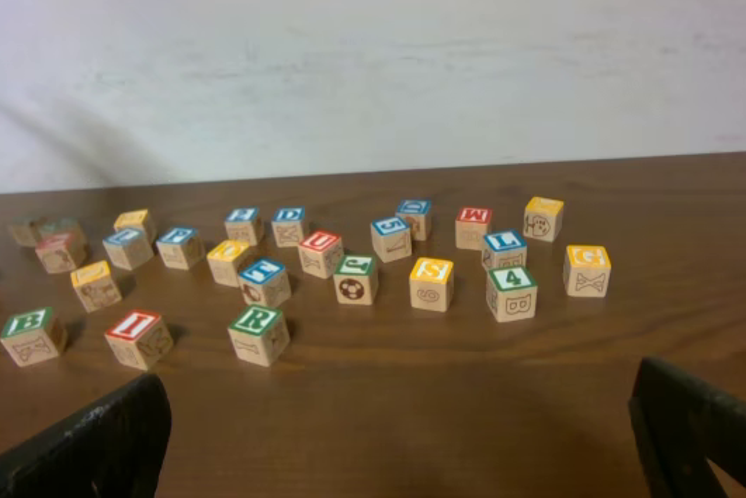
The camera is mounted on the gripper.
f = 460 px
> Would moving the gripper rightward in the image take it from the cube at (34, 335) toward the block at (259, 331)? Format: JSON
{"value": "yes"}
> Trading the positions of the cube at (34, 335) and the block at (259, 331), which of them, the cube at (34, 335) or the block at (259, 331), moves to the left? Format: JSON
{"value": "the block"}
